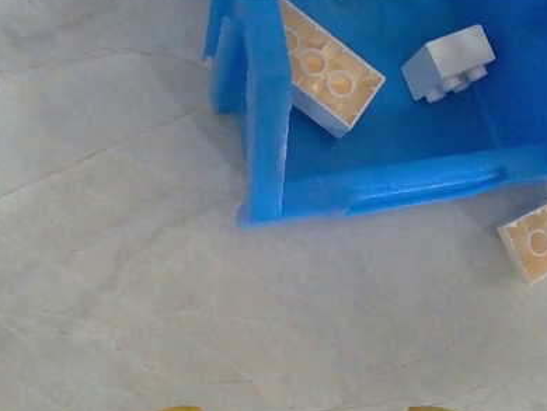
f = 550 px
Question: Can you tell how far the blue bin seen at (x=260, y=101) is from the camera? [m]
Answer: Estimated at 0.164 m.

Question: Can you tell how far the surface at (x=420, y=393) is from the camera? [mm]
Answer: 267 mm from the camera.

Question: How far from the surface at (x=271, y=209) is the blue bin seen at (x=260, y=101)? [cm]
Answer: Estimated: 5.1 cm.

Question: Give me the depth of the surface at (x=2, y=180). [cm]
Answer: Estimated at 24.7 cm.

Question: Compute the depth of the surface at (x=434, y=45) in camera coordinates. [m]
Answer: Estimated at 0.261 m.

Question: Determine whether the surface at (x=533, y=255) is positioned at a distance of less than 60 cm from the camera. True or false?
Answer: True.

